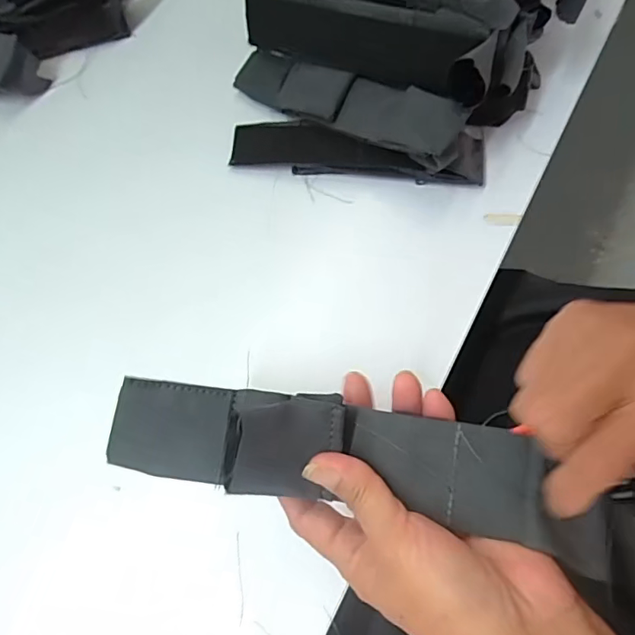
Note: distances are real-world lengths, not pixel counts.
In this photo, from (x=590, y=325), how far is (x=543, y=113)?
29.0 centimetres

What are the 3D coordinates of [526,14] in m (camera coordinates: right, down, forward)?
(0.145, -0.210, 0.353)

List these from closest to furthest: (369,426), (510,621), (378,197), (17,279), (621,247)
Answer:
1. (510,621)
2. (369,426)
3. (378,197)
4. (17,279)
5. (621,247)

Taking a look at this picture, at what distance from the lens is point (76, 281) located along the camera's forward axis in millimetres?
489

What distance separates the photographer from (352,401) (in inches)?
9.82

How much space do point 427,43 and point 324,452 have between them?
0.987ft

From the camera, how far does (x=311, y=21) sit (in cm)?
39.0

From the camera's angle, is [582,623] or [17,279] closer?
[582,623]

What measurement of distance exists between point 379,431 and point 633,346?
10.8 cm

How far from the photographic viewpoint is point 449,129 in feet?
1.15

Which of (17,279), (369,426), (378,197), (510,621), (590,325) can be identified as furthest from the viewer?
(17,279)

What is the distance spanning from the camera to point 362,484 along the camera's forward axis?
21.9 centimetres

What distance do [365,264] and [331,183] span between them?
0.07 m

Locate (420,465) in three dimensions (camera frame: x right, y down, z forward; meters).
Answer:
(0.045, 0.065, 0.224)

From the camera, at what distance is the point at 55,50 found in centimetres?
48.0

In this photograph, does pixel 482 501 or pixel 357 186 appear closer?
pixel 482 501

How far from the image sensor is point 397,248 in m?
0.40

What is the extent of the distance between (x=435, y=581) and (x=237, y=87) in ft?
1.34

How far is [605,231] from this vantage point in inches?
50.52

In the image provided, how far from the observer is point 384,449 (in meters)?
0.23

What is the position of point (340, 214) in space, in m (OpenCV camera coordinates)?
(0.018, -0.081, 0.399)

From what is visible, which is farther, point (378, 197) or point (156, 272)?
point (156, 272)

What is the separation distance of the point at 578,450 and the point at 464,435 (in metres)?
0.05
